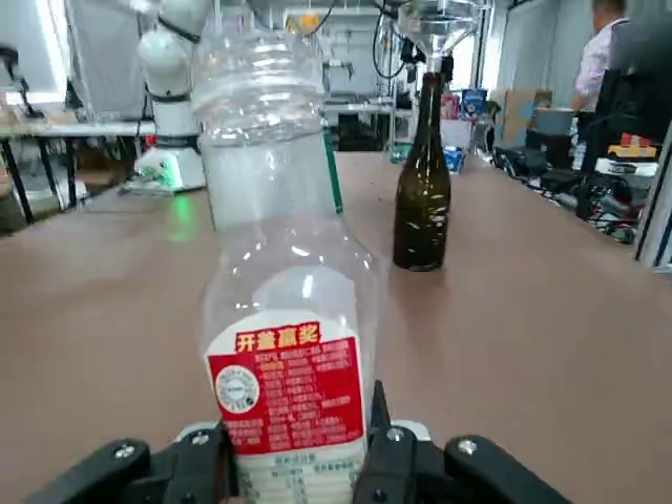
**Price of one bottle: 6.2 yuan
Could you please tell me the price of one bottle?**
One bottle costs 6.2 yuan.

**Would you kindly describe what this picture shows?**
A gripper holds a clear bottle with a red and white label above a brown table, with a dark bottle topped by a funnel, a white robot arm and a cluttered workshop behind it.

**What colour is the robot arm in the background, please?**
The robot arm is white.

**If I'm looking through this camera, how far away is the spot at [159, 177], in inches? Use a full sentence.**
The camera is separated from the spot at [159, 177] by 42.4 inches.

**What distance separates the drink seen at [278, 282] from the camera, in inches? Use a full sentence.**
The camera's distance to the drink seen at [278, 282] comes out to 4.4 inches.

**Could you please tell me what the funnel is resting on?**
The neck of a bottle

